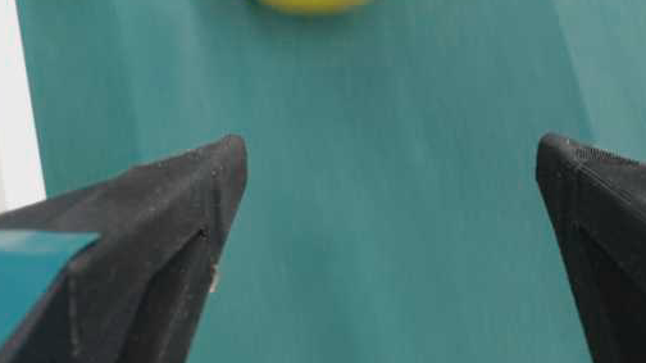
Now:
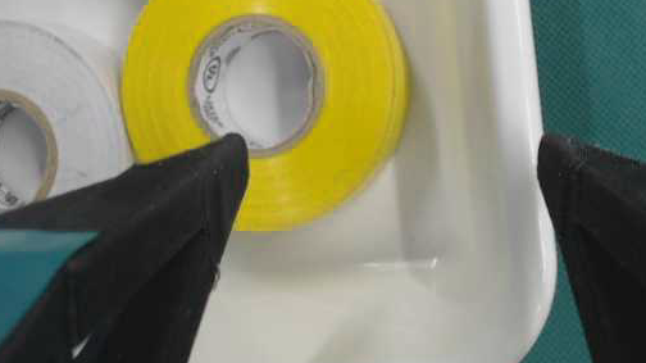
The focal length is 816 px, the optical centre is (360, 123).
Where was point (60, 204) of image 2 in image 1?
on the gripper
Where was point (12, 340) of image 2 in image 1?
on the gripper
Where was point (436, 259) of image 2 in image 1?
out of view
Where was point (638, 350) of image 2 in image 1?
on the gripper
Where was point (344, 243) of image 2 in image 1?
out of view
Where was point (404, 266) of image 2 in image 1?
out of view
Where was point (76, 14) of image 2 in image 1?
out of view
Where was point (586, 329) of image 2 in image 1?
on the gripper
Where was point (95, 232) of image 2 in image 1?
on the gripper
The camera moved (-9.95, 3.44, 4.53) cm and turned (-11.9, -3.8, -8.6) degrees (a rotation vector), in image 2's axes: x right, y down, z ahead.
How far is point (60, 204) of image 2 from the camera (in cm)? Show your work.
In image 1: it moves with the camera, so can't triangulate
Estimated depth ~ 11.9 cm
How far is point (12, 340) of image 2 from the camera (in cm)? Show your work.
In image 1: it moves with the camera, so can't triangulate
Estimated depth ~ 8.8 cm
